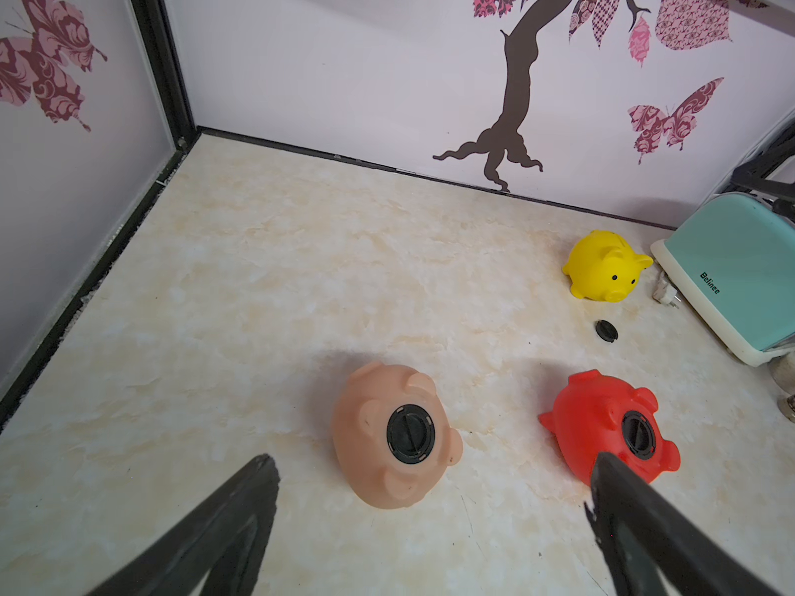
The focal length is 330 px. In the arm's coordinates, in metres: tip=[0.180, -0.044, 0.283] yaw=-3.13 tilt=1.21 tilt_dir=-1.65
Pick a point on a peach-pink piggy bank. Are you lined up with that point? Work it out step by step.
Peach-pink piggy bank: at (393, 438)
Going straight down, the gripper lands at: (355, 563)
Offset right in the picture: about 0.014 m
Offset up in the picture: about 0.069 m
Picture right, in the arm's axes = (cos(yaw), sin(yaw)) = (cos(-3.13), sin(-3.13)) = (-1.000, -0.012)
Picture up, in the arm's axes = (-sin(yaw), cos(yaw)) = (0.012, -1.000)
Move = offset right * picture right + offset up * picture up = 0.014 * (-1.000, -0.012) + 0.069 * (0.012, -1.000) = (-0.013, -0.069) m
Goal = tip + move = (0.180, -0.044) + (-0.013, -0.069) = (0.167, -0.113) m
Distance to move = sqrt((-0.013)^2 + (-0.069)^2) = 0.070 m
Lined up (within 0.02 m)? 0.070 >= 0.02, so no
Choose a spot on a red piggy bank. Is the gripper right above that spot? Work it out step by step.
Red piggy bank: at (595, 418)
Going straight down, the gripper lands at: (355, 563)
Offset right in the picture: about 0.223 m
Offset up in the picture: about 0.108 m
Picture right, in the arm's axes = (cos(yaw), sin(yaw)) = (cos(-3.13), sin(-3.13)) = (-1.000, -0.012)
Picture up, in the arm's axes = (-sin(yaw), cos(yaw)) = (0.012, -1.000)
Move = offset right * picture right + offset up * picture up = 0.223 * (-1.000, -0.012) + 0.108 * (0.012, -1.000) = (-0.222, -0.111) m
Goal = tip + move = (0.180, -0.044) + (-0.222, -0.111) = (-0.042, -0.155) m
Distance to move = sqrt((-0.222)^2 + (-0.111)^2) = 0.248 m
Lined up (within 0.02 m)? 0.248 >= 0.02, so no
